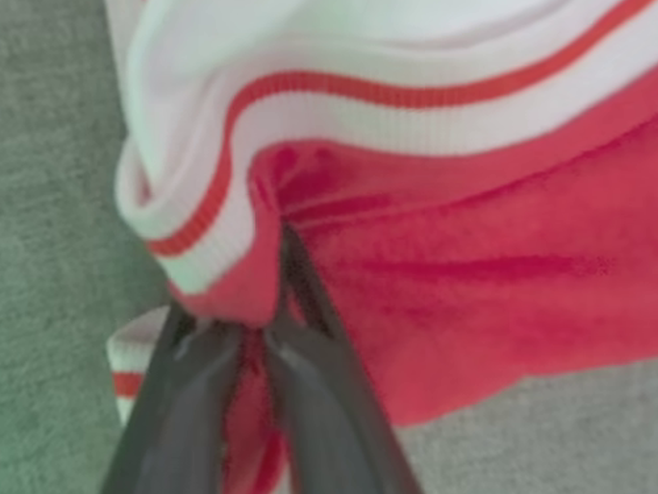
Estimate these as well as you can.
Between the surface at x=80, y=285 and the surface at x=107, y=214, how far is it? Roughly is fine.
approx. 1 cm
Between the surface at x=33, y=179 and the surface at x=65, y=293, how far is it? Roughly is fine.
approx. 2 cm
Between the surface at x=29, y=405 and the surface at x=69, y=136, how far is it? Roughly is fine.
approx. 4 cm
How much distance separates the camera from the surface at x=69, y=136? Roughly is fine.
approx. 9 cm
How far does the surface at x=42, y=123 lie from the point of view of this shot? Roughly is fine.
approx. 8 cm
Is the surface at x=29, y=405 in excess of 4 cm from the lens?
yep
